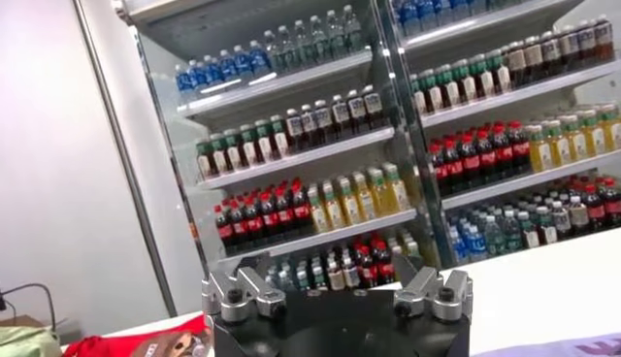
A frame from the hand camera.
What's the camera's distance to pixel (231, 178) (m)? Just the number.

1.42

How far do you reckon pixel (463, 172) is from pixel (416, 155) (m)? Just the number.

0.27

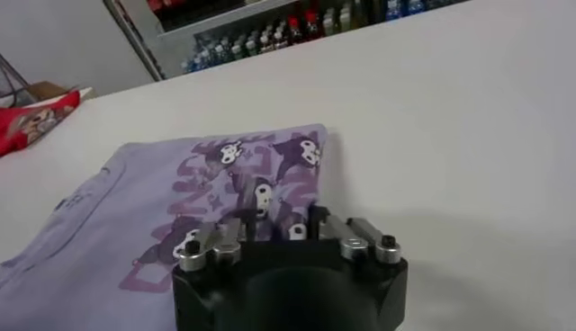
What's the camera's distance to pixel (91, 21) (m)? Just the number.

2.04

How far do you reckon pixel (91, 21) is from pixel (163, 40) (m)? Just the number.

1.11

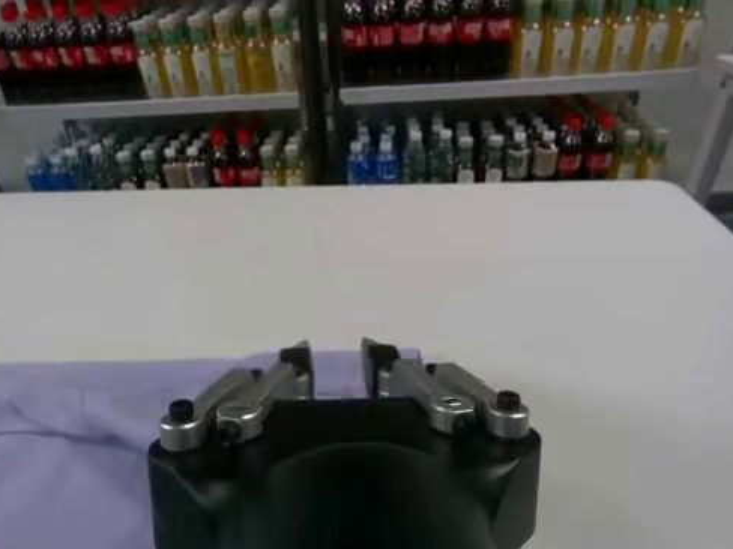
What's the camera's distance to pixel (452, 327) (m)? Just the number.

0.37

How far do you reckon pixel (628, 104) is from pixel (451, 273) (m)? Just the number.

1.41

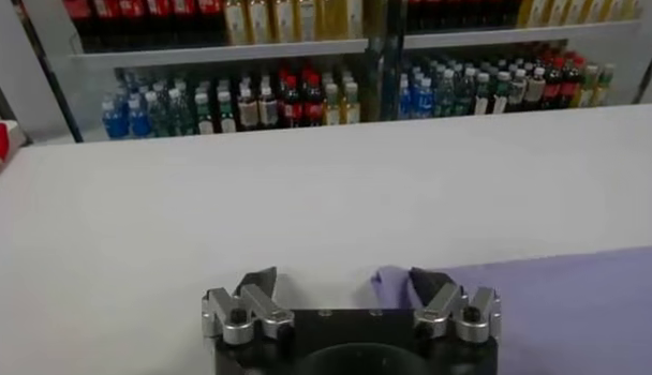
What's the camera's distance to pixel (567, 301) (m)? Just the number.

0.21

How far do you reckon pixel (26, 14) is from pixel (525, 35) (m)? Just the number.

1.47

